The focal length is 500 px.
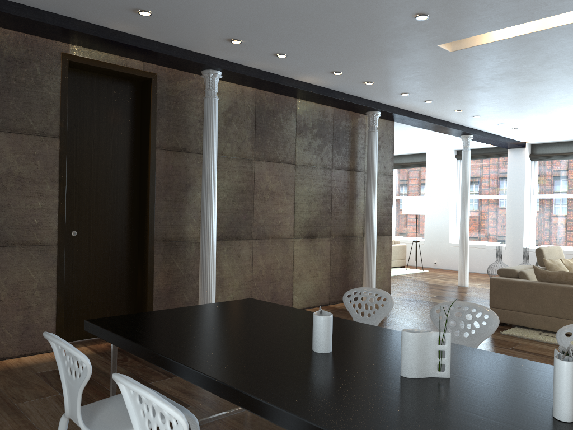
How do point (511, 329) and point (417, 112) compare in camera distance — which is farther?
point (417, 112)

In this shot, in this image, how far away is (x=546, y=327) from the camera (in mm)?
5745

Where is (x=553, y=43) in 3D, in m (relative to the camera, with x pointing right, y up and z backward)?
(2.52, 1.61, -4.67)

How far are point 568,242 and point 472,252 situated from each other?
2.03 metres

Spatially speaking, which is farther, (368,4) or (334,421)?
(368,4)

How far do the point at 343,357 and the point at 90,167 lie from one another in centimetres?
387

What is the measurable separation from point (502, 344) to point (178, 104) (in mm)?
4355

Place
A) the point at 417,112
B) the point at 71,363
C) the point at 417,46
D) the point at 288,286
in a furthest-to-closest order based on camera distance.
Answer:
the point at 417,112 → the point at 288,286 → the point at 417,46 → the point at 71,363

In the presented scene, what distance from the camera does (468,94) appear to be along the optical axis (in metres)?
6.70

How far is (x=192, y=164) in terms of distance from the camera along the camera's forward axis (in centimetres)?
565

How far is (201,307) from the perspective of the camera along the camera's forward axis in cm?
321

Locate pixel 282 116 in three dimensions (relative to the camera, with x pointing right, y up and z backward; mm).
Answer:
(-56, 1309, -6578)

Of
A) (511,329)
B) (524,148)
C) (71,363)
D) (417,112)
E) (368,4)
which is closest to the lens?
(71,363)

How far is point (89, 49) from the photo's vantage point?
4.83m

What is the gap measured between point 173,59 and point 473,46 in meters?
2.98

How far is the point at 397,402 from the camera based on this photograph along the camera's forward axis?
5.43ft

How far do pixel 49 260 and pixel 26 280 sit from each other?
27cm

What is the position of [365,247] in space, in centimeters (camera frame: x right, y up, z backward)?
(120, -50, -752)

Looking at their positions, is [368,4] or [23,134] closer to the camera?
[368,4]

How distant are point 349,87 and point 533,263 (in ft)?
22.7

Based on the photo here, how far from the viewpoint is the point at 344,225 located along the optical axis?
749cm

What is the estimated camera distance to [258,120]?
6.30 m

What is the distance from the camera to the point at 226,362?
2.05 m
